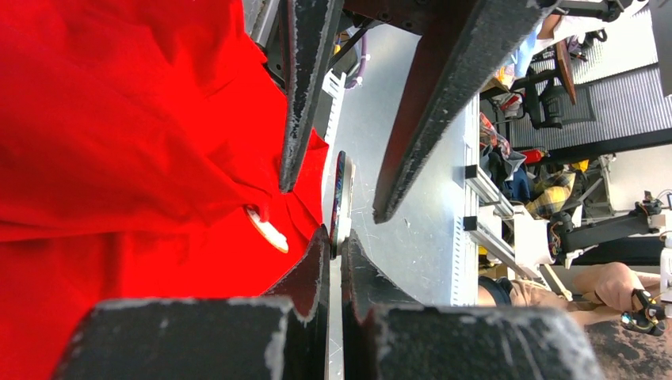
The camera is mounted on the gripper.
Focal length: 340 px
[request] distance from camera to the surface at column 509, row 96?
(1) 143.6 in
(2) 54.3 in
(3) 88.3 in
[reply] 1
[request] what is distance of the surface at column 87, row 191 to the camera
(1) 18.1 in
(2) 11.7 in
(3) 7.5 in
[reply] 3
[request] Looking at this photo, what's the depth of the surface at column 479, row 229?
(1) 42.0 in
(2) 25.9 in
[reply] 2
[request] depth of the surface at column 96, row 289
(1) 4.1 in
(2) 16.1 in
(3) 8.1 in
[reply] 3
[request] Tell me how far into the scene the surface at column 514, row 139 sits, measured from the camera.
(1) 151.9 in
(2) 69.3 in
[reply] 1
